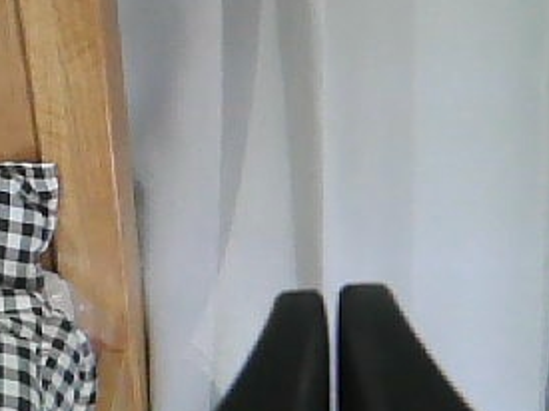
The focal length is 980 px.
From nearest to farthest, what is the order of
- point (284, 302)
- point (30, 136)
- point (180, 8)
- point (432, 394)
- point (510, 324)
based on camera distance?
point (432, 394), point (284, 302), point (30, 136), point (180, 8), point (510, 324)

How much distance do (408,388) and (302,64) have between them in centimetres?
76.1

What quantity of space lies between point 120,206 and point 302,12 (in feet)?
0.75

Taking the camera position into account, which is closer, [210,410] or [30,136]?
[30,136]

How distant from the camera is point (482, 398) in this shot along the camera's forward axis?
40.51 inches

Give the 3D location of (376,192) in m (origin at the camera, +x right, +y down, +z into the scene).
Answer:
(0.094, -0.012, 0.912)

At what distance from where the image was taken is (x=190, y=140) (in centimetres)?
93.1

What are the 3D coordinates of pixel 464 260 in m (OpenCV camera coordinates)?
(0.184, 0.053, 0.962)

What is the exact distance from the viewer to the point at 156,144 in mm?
925

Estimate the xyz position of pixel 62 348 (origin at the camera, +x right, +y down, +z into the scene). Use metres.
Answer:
(-0.166, 0.111, 0.807)

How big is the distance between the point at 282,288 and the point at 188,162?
0.15 metres

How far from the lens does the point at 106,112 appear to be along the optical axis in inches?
31.44

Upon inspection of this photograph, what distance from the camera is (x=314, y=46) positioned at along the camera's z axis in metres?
0.82

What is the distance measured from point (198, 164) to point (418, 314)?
0.868 ft

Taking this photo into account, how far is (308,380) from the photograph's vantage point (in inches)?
3.75

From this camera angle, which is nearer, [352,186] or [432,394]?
[432,394]

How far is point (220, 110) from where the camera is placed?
927 mm

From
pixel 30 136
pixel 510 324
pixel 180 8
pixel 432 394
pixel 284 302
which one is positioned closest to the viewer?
pixel 432 394

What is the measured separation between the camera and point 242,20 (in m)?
0.89

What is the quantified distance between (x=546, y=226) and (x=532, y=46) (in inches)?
7.20

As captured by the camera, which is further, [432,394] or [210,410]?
[210,410]

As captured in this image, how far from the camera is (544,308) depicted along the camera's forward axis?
0.98 meters

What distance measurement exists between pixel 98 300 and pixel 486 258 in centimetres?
36.7
